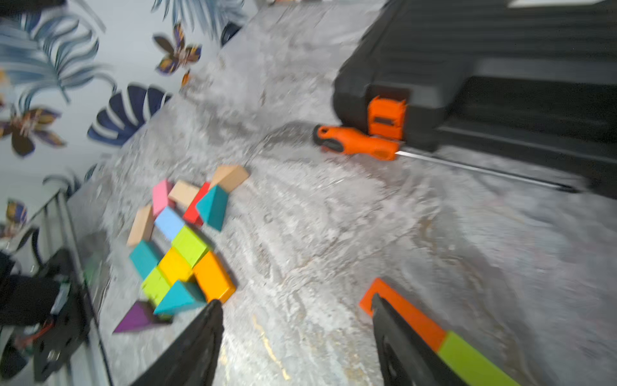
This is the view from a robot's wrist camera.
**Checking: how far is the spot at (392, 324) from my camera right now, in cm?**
8.5 cm.

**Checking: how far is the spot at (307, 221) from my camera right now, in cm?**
26.2 cm.

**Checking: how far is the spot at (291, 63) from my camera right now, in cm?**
44.6 cm.

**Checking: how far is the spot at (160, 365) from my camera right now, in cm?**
6.2 cm.

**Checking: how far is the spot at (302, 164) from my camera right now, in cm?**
30.6 cm.

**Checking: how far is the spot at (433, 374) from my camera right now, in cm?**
6.2 cm.

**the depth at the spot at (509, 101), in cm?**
19.6 cm.

